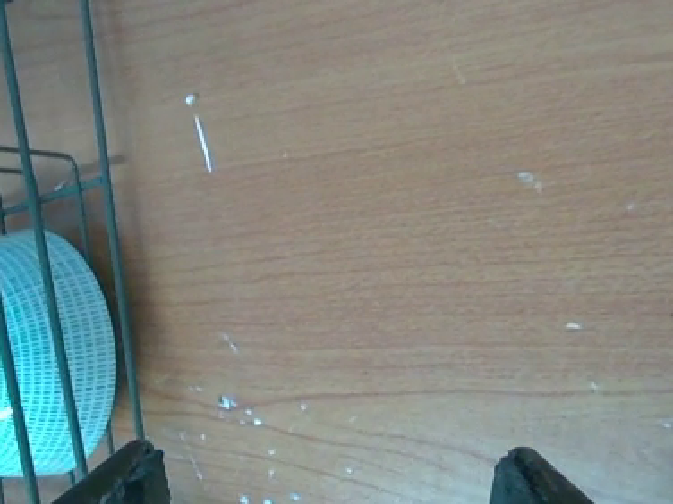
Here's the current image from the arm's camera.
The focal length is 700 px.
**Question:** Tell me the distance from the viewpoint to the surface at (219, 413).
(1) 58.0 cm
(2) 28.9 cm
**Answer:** 2

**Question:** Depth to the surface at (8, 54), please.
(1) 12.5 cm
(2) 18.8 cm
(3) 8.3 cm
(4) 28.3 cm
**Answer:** 4

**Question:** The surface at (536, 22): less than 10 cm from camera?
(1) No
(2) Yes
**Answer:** 1

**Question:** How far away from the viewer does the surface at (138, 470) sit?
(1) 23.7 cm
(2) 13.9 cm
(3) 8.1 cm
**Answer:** 3

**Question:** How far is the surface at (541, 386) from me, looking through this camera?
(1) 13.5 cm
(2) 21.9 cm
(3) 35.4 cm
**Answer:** 2

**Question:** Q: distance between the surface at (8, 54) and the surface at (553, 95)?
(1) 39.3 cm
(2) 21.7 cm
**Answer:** 2

